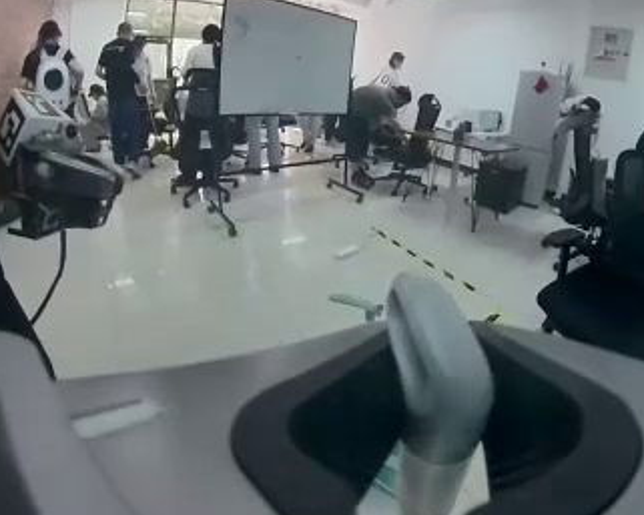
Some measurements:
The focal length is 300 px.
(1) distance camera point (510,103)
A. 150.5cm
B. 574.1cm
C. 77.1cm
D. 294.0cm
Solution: D
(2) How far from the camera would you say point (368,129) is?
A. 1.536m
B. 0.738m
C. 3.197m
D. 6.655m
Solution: C
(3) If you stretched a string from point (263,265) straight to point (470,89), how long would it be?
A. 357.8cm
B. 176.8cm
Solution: A
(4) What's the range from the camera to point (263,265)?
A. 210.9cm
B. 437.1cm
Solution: A
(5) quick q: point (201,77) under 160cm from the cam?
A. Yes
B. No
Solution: B
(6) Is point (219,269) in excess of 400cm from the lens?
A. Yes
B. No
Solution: B
